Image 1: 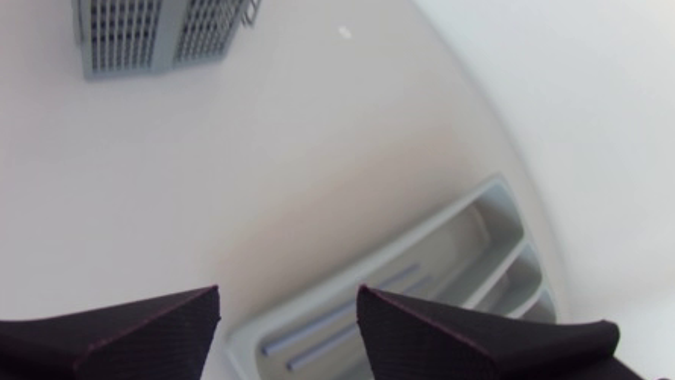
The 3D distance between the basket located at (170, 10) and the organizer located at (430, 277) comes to 13 in.
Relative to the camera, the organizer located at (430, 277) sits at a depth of 13 in.
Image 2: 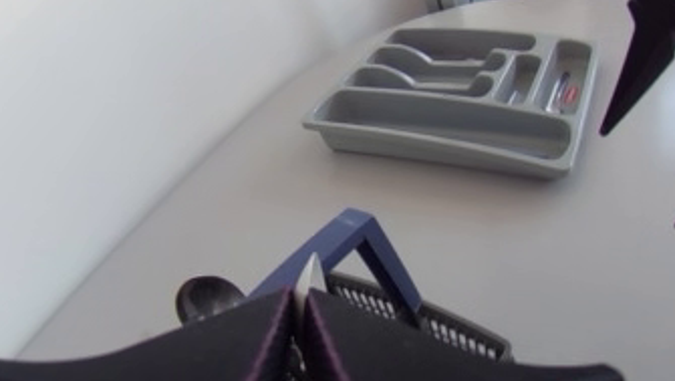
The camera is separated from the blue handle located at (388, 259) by 9 in.
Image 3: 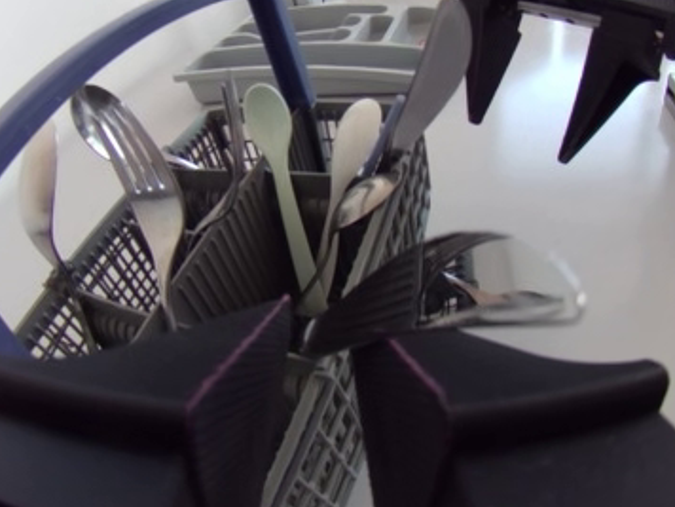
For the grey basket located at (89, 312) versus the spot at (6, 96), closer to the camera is the grey basket located at (89, 312).
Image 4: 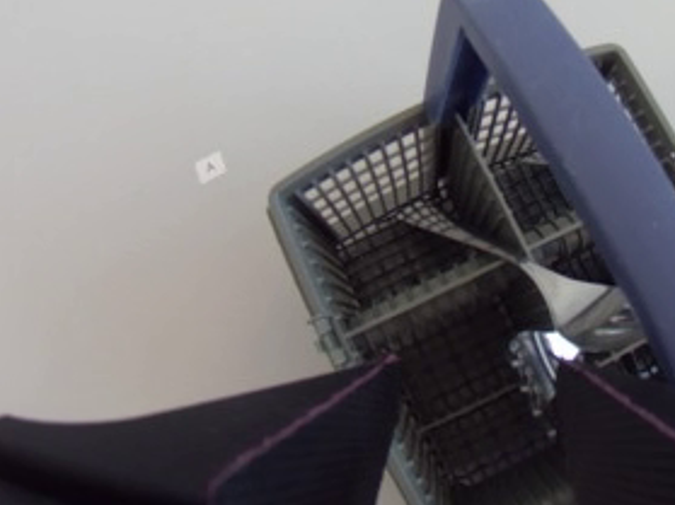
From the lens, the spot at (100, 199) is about 14 in away.
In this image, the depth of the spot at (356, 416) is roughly 4 in.
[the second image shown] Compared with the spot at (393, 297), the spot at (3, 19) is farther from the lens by 8 in.
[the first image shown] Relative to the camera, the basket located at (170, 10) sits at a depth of 8 in.
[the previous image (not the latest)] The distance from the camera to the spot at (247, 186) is 8 in.
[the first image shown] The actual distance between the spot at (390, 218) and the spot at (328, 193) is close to 3 in.
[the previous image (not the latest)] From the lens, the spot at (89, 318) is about 7 in away.
